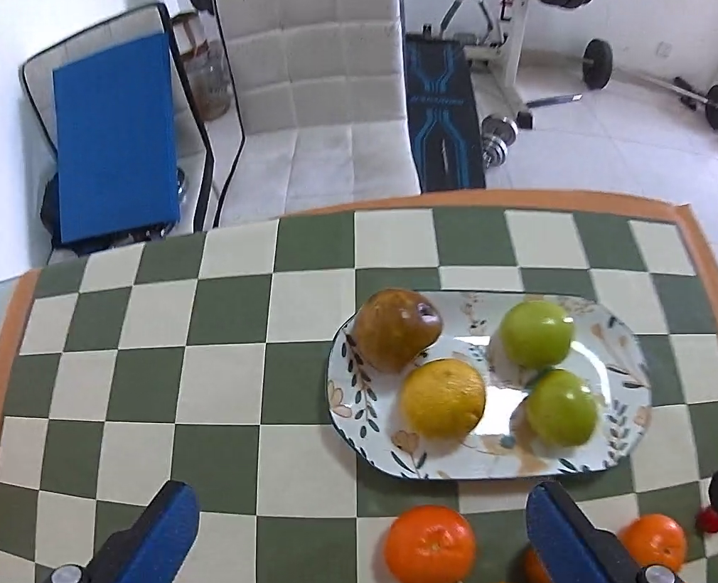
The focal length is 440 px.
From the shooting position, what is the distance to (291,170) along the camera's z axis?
96.6 cm

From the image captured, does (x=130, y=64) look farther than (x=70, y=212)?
No

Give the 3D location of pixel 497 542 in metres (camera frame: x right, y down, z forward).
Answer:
(0.110, 0.192, 0.285)

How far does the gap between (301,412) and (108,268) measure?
0.982ft

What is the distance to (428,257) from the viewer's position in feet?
1.405

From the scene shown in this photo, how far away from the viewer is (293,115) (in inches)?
40.10

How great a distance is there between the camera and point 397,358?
31.9 cm

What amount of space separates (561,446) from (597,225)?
0.883 ft

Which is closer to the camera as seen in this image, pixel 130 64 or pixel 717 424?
pixel 717 424

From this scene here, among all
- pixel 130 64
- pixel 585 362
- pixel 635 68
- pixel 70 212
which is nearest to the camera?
pixel 585 362

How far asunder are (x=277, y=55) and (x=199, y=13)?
1043 mm

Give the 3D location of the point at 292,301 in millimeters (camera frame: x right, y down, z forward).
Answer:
(-63, 9, 411)

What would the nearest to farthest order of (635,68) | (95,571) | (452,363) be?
(95,571), (452,363), (635,68)

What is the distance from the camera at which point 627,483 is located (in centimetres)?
29.8

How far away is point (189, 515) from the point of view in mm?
99

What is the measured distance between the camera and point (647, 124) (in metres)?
1.783

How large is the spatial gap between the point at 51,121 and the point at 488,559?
1.269m

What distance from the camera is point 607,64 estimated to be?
1745 millimetres

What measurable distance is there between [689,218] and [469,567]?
0.514 metres

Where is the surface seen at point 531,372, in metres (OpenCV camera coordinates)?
(0.149, 0.067, 0.351)

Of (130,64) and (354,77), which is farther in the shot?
(354,77)

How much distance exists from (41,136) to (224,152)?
0.520m

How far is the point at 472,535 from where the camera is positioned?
0.263 meters
